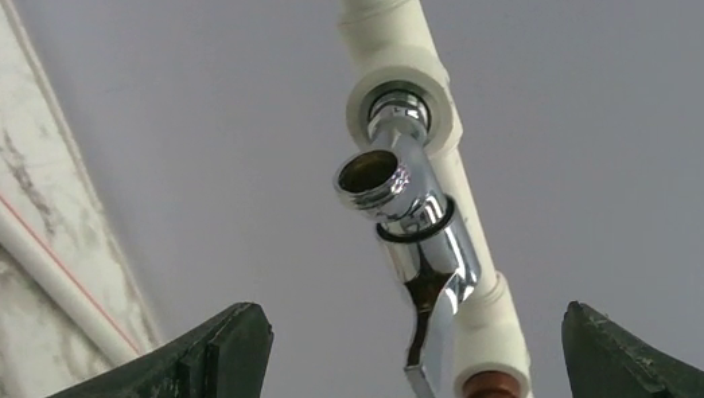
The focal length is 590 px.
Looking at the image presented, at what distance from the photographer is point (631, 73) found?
0.536 m

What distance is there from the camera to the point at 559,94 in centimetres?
55.6

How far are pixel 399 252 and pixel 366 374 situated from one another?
0.528 metres

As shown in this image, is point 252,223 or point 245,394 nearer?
point 245,394

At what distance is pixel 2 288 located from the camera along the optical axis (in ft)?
1.679

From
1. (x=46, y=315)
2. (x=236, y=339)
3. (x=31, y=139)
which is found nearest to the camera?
(x=236, y=339)

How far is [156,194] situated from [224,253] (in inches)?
3.74

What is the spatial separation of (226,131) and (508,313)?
431 mm

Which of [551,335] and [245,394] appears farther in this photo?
[551,335]

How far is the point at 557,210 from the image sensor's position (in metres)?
0.578

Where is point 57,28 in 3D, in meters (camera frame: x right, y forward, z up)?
(-0.297, 0.652, 0.172)

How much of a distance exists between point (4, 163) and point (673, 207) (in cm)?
62.9

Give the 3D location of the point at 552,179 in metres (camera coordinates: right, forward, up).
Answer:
(0.203, 0.573, 0.020)

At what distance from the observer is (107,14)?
63.9cm

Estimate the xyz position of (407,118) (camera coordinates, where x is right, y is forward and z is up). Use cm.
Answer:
(1.8, 18.7, 2.5)

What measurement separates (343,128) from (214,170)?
0.483ft

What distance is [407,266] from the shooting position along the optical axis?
166mm

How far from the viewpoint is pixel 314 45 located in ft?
1.975

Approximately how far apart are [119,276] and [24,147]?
0.513 feet

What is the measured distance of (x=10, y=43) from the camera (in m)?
0.624

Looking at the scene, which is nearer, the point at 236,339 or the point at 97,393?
the point at 97,393

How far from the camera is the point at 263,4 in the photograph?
0.605m

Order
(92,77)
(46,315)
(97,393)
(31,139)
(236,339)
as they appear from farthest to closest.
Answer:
1. (92,77)
2. (31,139)
3. (46,315)
4. (236,339)
5. (97,393)
